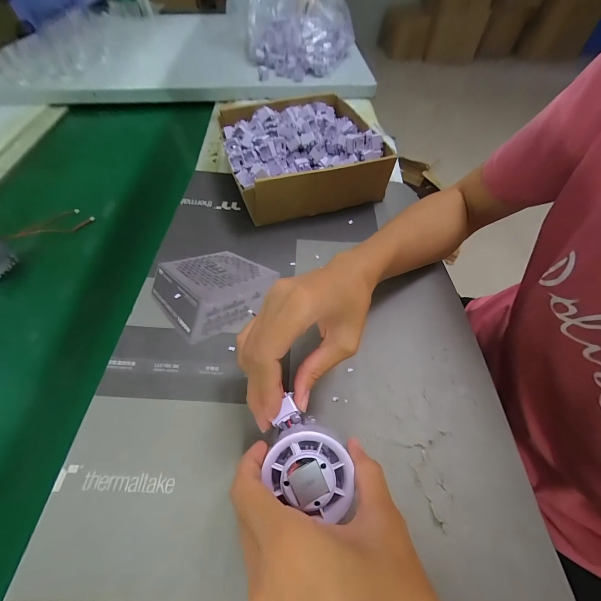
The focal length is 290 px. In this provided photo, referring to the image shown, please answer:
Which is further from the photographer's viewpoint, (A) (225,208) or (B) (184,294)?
(A) (225,208)

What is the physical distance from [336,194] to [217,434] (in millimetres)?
317

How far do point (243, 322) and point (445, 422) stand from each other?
212 millimetres

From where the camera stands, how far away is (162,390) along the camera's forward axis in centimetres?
25.8

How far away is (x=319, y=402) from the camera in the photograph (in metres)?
0.260

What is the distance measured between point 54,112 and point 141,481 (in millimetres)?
701

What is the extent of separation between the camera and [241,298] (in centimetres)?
32.0

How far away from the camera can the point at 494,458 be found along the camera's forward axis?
0.794 feet

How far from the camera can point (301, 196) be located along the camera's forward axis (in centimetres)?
36.9

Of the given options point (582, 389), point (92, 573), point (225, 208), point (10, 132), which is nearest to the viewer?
point (92, 573)

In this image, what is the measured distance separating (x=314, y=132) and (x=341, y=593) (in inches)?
18.49

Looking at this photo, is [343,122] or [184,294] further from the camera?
[343,122]

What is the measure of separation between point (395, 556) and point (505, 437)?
0.186 m

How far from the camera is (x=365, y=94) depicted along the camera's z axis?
2.073ft

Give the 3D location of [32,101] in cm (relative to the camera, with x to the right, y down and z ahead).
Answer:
(-53.7, -39.9, 57.2)

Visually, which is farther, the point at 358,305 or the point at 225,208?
the point at 225,208

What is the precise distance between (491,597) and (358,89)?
0.774m

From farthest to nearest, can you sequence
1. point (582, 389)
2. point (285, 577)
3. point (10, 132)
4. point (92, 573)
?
point (10, 132)
point (582, 389)
point (92, 573)
point (285, 577)

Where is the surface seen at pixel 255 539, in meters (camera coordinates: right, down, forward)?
(-0.021, 0.110, 0.131)

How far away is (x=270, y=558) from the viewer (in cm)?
12.4

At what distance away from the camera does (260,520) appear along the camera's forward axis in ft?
0.446

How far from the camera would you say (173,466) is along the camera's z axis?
0.734 feet

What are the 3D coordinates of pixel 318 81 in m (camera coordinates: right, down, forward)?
(0.038, -0.463, 0.603)
